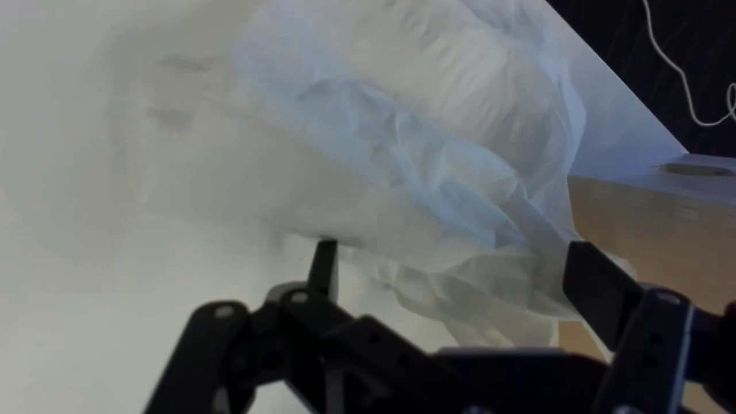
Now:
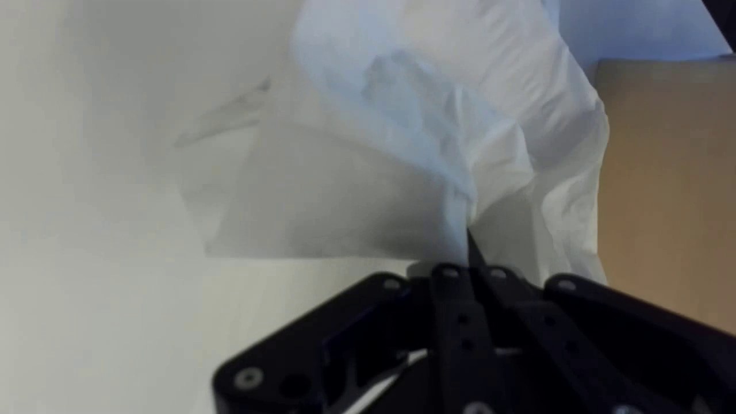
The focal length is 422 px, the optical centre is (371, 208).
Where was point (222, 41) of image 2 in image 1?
[140, 187]
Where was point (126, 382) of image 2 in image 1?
out of view
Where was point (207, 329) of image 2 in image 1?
out of view
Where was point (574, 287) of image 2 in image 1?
on the gripper
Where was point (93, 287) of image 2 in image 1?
out of view
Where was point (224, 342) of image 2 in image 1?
out of view
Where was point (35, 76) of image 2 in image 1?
out of view
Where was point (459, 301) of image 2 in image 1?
on the gripper
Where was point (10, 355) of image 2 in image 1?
out of view
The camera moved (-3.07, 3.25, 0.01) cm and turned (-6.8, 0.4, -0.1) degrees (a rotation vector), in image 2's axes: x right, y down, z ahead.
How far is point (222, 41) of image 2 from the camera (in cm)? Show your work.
Match in image 1: (140, 187)
Lens distortion: small
With the camera's turn undone = (140, 187) rotated by (6.8, -0.4, 0.1) degrees = (133, 136)
Shift in y = 136 − 41 = 95 px
Pixels from centre = 136 − 208 = -72 px
Depth = (focal length × move down − pixels from centre × move ahead) / shift = (422 × 3.25 − (-72) × 0.01) / 95 = (1371.5 − (-0.72)) / 95 = 1372.22 / 95 = 14.4 cm
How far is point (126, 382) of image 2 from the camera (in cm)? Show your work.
Match in image 1: out of view, so can't triangulate
Estimated depth ≈ 17.2 cm
